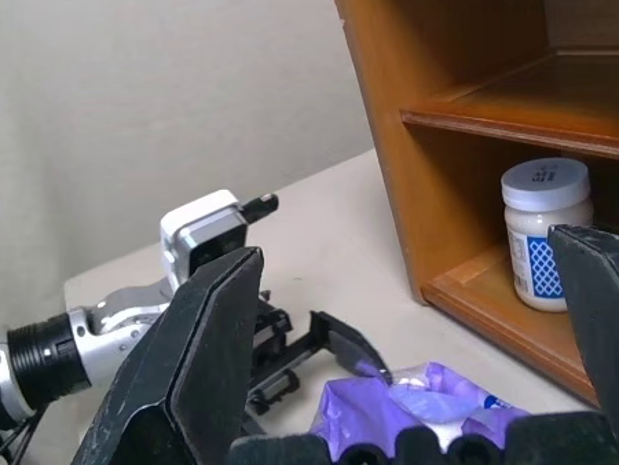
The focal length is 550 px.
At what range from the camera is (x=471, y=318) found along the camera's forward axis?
15.35 inches

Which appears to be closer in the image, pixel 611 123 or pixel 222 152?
pixel 611 123

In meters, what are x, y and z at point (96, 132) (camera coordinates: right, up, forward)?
(-0.331, 0.156, 0.848)

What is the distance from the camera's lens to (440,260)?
0.442 meters

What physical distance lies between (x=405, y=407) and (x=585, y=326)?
0.681ft

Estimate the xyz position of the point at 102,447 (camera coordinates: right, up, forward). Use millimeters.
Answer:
(-25, -26, 66)

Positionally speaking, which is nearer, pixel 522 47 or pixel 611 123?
pixel 611 123

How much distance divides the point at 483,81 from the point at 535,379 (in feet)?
0.721

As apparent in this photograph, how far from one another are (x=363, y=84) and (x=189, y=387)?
330mm

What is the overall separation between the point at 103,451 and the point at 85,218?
34.71 inches

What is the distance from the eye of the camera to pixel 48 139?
2.690ft

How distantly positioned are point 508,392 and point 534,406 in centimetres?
1.9

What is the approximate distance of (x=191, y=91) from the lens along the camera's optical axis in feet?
2.941

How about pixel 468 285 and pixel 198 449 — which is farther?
pixel 468 285

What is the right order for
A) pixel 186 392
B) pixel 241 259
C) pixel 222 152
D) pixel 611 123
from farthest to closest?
pixel 222 152 → pixel 611 123 → pixel 241 259 → pixel 186 392

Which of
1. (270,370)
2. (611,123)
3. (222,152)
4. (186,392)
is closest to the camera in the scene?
(186,392)

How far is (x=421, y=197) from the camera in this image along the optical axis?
416 millimetres

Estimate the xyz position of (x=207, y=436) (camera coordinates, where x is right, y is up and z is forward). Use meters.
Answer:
(-0.014, -0.029, 0.078)

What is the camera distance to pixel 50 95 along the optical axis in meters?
0.802

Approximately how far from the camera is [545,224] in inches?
13.37

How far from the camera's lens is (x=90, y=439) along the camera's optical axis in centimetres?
6.8

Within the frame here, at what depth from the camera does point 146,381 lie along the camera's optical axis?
72 millimetres
